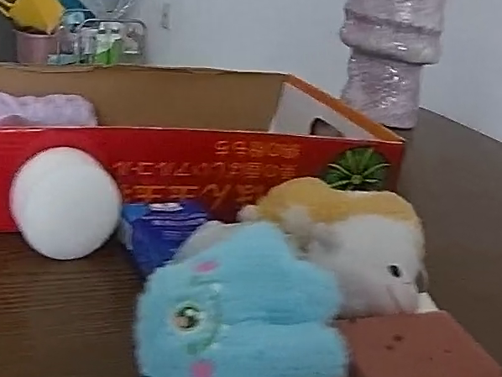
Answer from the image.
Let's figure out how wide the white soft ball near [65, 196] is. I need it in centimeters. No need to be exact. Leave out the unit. 6
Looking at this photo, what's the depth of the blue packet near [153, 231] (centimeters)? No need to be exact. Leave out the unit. 35
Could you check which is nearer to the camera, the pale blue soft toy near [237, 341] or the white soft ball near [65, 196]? pale blue soft toy
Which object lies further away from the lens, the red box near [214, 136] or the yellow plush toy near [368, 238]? red box
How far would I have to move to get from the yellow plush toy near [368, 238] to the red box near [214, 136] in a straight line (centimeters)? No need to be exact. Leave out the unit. 13
